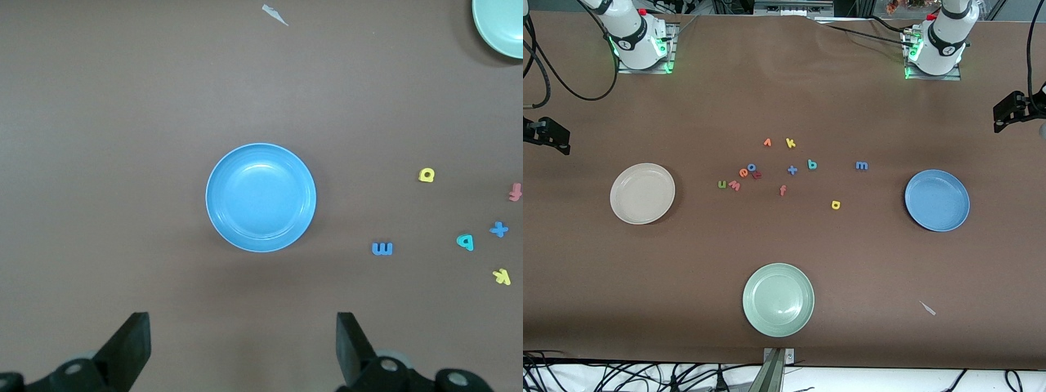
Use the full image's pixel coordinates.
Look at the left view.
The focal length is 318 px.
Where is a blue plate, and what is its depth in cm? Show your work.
Location: (261, 197)
Endpoints: (205, 197), (316, 197)
Apparent size = 316 - 205 = 111 px
True size ≈ 19.8 cm
Depth = focal length * true size / apparent size = 318 * 19.8 / 111 = 56.7 cm
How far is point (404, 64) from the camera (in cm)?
55.4
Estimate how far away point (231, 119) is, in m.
0.572
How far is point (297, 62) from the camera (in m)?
0.556
